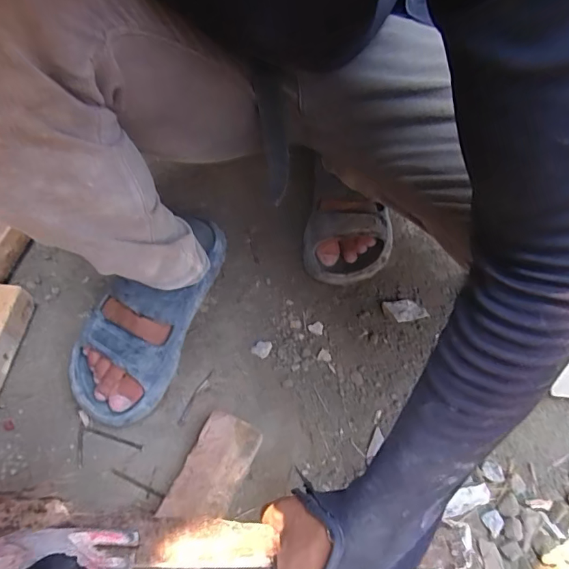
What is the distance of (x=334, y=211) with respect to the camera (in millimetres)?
597

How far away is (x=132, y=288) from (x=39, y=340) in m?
0.173

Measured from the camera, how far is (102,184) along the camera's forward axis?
0.886 feet

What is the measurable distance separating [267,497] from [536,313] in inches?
13.72

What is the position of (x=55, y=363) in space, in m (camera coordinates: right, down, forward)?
(-0.281, 0.097, 0.551)

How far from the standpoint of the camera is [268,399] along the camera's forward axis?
530 mm

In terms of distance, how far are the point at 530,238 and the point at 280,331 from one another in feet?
1.210

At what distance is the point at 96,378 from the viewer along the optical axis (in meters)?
0.512

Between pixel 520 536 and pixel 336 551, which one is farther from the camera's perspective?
pixel 520 536

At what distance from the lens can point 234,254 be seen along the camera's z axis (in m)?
0.627

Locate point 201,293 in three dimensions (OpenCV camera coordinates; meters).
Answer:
(-0.104, 0.012, 0.566)

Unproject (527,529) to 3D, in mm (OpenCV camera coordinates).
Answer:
(247, 250, 458)

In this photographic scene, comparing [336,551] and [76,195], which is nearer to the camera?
[76,195]

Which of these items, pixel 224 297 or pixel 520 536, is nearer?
pixel 520 536

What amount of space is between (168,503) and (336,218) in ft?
1.256

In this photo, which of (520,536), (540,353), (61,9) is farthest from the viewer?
(520,536)

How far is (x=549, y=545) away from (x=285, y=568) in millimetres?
291

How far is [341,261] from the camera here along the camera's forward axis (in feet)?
2.000

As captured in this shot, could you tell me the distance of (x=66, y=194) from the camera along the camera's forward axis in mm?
257

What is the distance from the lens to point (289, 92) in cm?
39.8

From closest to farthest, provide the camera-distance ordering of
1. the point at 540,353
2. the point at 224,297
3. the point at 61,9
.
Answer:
the point at 61,9 < the point at 540,353 < the point at 224,297

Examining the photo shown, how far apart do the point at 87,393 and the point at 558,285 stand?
0.466 metres

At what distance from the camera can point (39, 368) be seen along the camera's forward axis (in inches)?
21.65
